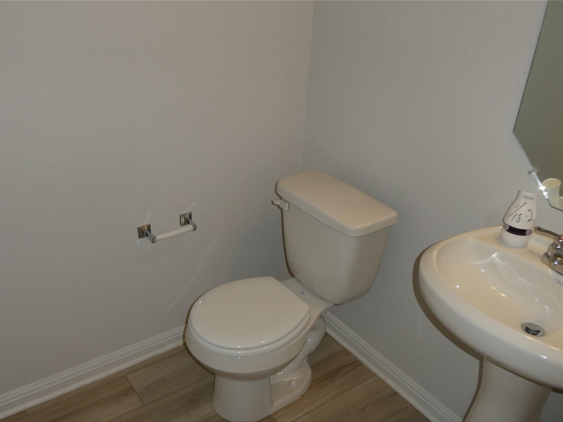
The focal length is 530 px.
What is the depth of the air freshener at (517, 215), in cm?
134.0
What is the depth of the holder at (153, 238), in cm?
193.3
